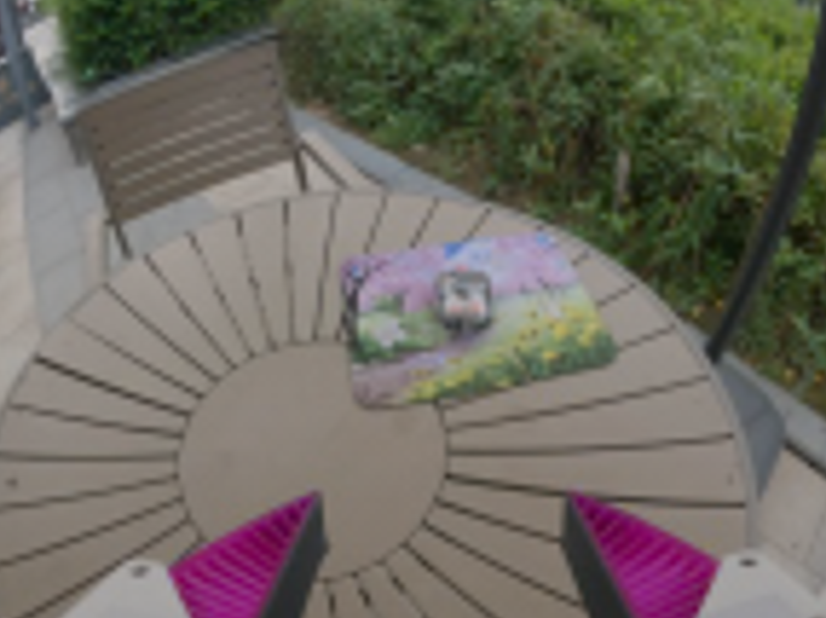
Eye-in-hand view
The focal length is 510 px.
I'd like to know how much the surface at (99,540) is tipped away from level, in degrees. 0
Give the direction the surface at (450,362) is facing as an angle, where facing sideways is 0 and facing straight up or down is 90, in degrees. 90
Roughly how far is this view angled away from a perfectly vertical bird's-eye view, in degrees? 44
